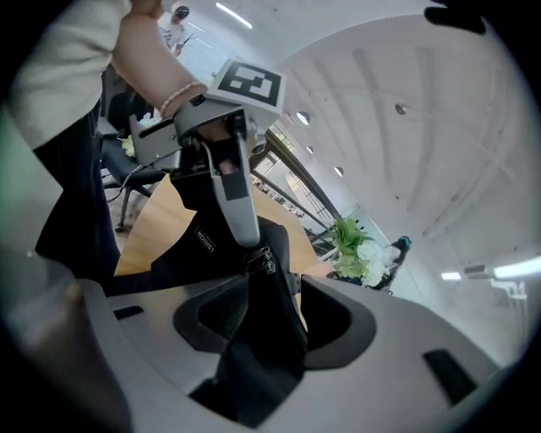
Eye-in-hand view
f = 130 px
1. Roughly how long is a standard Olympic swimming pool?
A standard Olympic swimming pool is 50 metres long.
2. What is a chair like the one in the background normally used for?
Sitting on.
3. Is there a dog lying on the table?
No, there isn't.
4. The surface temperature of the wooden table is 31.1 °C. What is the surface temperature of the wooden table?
31.1 °C
5. What is the depth value of the point at (339, 115)?
360.6 centimetres
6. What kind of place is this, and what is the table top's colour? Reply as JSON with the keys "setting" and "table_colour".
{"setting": "indoor room", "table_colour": "light brown"}
7. Which is closer to the camera if you compare the point at (156, 247) and the point seen at (258, 260)?
The point seen at (258, 260)
